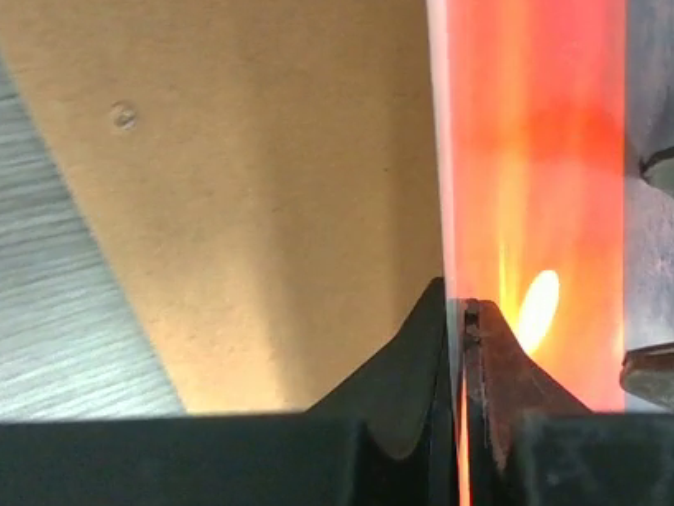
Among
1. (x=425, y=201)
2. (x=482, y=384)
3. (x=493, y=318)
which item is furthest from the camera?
(x=425, y=201)

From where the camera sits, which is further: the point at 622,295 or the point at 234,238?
the point at 622,295

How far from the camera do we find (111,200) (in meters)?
0.150

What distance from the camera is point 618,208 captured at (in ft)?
0.756

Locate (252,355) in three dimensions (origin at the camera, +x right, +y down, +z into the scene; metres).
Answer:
(-0.020, 0.025, 0.185)

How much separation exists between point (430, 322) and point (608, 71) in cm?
12.1

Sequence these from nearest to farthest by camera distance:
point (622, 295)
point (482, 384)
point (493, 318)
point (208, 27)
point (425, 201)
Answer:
point (482, 384) < point (493, 318) < point (208, 27) < point (425, 201) < point (622, 295)

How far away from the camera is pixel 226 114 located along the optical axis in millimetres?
152

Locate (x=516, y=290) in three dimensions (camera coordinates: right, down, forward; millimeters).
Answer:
(57, 12, 223)

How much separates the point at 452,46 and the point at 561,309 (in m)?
0.111

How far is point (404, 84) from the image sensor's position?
0.551 feet

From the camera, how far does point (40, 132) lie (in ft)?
0.454

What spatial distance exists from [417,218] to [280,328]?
0.045 metres

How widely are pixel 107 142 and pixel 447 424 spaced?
3.72 inches

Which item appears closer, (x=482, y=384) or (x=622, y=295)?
(x=482, y=384)

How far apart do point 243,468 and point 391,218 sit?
15.3cm

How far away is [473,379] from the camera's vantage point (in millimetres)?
94

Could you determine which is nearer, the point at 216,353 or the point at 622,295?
the point at 216,353

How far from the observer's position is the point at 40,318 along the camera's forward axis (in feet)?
0.510

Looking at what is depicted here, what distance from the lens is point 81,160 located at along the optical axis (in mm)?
144

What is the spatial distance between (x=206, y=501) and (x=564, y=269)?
212 millimetres

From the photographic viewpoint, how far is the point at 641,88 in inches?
8.19

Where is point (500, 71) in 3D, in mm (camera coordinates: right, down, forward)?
(42, -47, 179)
